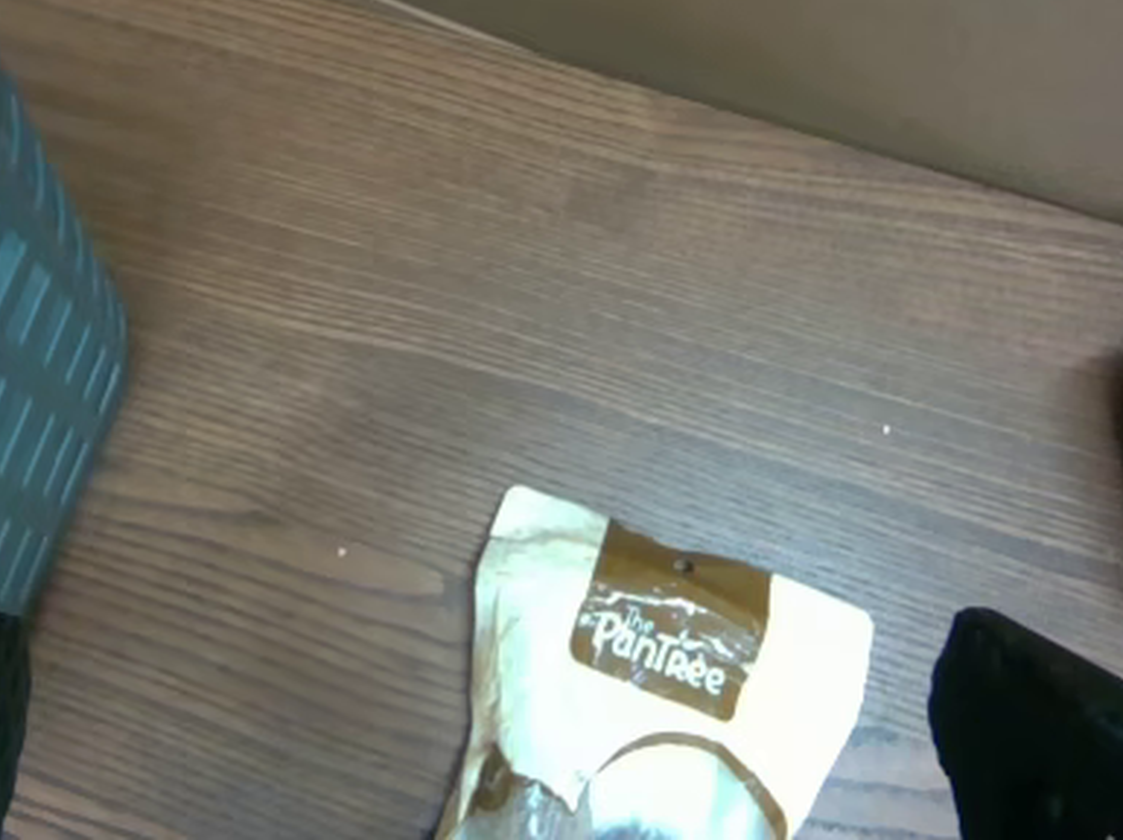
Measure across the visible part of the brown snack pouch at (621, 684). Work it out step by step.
Physical size ≈ 14.8 cm
Edge pixels: (473, 662), (854, 719)
Size in pixels = sqrt((854 - 473)^2 + (719 - 662)^2) = 385 px
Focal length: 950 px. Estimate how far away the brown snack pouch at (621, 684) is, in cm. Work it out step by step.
Depth = focal length * physical size / size in pixels = 950 * 14.8 / 385 = 36.5 cm
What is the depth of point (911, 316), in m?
0.43
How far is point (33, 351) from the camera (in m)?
0.29
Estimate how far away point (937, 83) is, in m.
0.42
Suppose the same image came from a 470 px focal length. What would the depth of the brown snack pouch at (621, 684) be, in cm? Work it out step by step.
Depth = focal length * physical size / size in pixels = 470 * 14.8 / 385 = 18.1 cm
